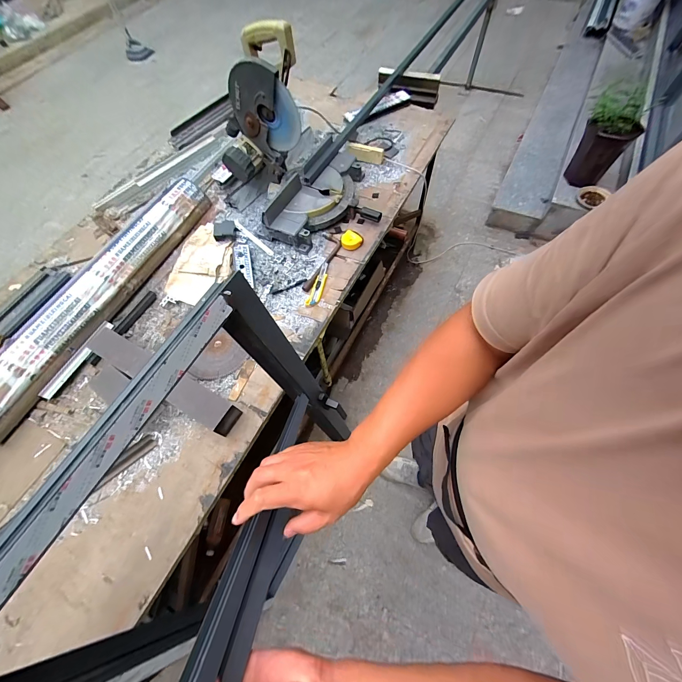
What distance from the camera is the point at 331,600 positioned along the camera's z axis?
122.2cm

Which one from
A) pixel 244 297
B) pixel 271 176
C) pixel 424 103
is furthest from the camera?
pixel 424 103

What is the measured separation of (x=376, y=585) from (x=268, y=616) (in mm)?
436

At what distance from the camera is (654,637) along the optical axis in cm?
18.8

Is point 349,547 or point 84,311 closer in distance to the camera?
point 84,311

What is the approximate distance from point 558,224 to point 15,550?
8.509 feet

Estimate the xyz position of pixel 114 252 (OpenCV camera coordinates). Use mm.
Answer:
(-776, -302, 1051)

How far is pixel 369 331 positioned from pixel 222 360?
37.30 inches

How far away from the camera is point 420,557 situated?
4.142 feet

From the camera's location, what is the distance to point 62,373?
937mm

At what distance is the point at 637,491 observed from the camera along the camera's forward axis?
203 mm

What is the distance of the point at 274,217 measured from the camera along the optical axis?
1105 mm

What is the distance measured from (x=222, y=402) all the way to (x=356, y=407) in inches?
33.75

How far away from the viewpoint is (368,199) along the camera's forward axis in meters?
1.240

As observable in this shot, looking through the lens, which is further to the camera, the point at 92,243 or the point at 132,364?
the point at 92,243

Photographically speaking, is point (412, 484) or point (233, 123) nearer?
point (233, 123)

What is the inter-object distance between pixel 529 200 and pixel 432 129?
98.8cm

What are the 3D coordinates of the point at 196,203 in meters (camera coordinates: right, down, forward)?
(-0.578, -0.548, 1.223)

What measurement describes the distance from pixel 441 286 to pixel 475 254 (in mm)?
367

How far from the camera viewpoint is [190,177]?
139.6cm

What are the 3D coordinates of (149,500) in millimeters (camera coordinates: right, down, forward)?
(-494, 411, 789)

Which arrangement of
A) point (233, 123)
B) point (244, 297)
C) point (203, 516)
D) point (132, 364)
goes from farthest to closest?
point (233, 123) > point (132, 364) > point (203, 516) > point (244, 297)

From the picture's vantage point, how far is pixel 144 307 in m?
1.080
